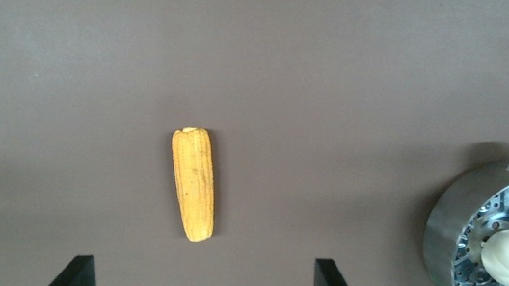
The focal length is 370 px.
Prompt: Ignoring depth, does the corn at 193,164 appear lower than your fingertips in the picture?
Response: No.

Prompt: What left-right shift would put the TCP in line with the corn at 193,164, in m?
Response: 0.037 meters left.

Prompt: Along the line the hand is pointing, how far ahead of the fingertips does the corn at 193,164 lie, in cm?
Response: 32.0 centimeters more.

